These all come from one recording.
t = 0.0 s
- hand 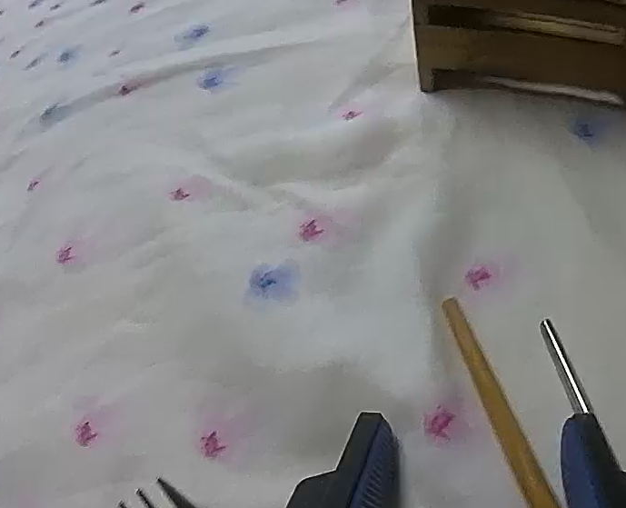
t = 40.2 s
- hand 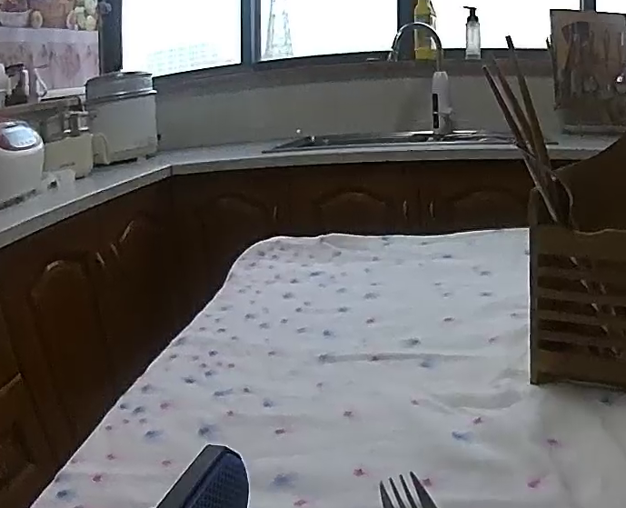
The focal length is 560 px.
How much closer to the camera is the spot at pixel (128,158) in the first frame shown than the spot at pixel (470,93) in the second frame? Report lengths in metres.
1.644m
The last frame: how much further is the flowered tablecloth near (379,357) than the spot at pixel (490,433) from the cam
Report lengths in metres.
roughly 0.117m
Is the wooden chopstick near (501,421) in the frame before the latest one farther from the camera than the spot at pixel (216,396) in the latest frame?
no
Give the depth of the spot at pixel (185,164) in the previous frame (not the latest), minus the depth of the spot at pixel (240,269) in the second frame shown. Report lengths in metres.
-0.515m
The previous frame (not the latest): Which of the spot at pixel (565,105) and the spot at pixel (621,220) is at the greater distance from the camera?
the spot at pixel (565,105)
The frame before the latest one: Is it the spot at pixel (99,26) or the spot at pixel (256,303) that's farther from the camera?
the spot at pixel (99,26)
